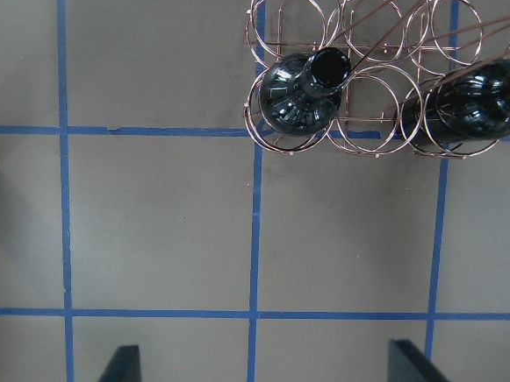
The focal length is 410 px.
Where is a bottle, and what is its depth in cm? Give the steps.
Position in the image: (292, 88)
Edge pixels: (298, 53), (314, 132)
Size in the image = √((314 − 298)² + (132 − 53)²) = 81 px
Actual size ≈ 6.8 cm
Depth = focal length × actual size / size in the image = 410 × 6.8 / 81 = 34.4 cm
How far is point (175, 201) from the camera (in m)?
0.521
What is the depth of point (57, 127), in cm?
50.8
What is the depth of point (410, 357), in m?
0.130
